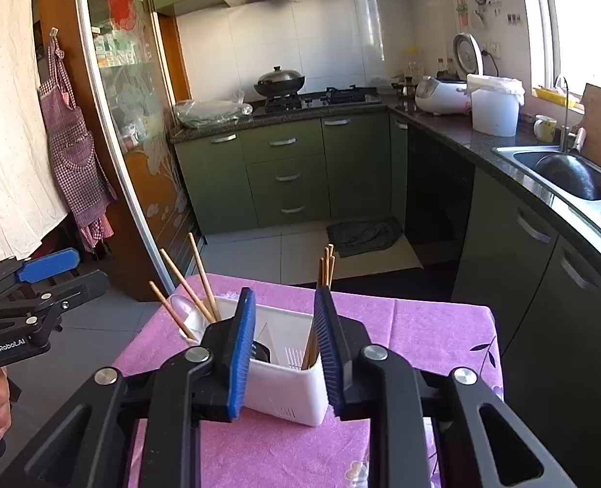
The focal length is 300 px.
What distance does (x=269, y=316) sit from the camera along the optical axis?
292mm

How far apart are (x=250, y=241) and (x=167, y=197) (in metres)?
0.651

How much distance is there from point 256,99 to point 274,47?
1.331 ft

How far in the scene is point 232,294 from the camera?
1.769 ft

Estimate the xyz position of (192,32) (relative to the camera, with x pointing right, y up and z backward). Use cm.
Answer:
(-74.5, 149.0, -162.6)

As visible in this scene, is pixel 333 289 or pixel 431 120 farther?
pixel 333 289

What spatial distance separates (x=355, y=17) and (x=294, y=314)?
7.155 ft

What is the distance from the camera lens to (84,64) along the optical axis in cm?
80.4

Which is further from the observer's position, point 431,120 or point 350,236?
point 350,236

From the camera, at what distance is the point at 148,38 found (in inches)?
50.05

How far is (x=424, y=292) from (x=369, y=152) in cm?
85.5

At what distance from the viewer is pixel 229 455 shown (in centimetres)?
29.2

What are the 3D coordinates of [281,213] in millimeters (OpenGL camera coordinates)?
(-120, 195, -1898)

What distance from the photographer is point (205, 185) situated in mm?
1748

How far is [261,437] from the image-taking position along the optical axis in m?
0.314

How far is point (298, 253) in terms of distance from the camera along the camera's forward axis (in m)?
1.833

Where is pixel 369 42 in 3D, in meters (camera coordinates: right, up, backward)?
(0.521, 1.422, -1.748)

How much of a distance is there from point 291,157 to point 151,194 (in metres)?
0.811

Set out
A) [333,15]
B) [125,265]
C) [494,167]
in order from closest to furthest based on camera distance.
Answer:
[494,167]
[125,265]
[333,15]

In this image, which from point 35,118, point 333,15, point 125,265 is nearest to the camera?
point 35,118

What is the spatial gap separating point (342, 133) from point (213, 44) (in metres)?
1.142

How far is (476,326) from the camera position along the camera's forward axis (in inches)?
15.69
